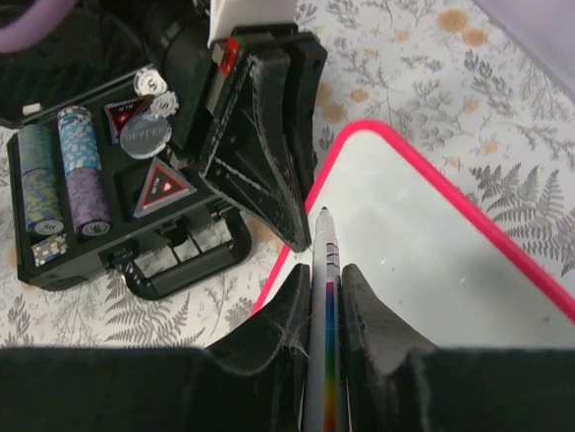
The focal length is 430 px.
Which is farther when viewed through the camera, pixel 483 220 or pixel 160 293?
pixel 160 293

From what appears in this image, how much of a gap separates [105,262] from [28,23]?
269 mm

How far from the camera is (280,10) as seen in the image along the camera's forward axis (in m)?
0.228

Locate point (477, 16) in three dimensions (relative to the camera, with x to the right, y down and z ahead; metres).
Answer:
(0.244, -0.257, 0.525)

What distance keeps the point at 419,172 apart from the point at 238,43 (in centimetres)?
11.2

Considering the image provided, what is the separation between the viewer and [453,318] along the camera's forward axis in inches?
7.71

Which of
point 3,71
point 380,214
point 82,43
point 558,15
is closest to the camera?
point 380,214

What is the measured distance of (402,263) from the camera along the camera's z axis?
0.213 meters

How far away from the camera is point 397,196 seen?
0.698 ft

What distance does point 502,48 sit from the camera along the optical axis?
495mm

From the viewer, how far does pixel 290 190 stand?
0.259m

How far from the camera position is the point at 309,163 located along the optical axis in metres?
0.269

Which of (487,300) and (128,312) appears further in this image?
(128,312)

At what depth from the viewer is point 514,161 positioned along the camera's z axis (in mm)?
434

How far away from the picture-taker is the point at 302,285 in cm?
12.1

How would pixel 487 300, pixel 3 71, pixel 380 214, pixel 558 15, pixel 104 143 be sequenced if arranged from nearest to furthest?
pixel 487 300 → pixel 380 214 → pixel 558 15 → pixel 104 143 → pixel 3 71

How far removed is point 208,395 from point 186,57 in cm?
24.9

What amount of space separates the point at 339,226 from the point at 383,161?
45 millimetres

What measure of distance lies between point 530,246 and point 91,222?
44.3cm

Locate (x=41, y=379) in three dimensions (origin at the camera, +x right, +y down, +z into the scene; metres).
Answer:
(-0.019, 0.013, 0.035)

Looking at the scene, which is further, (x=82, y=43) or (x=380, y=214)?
(x=82, y=43)

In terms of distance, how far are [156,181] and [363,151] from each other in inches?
12.03

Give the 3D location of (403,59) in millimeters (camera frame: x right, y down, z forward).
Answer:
(146, -196, 524)
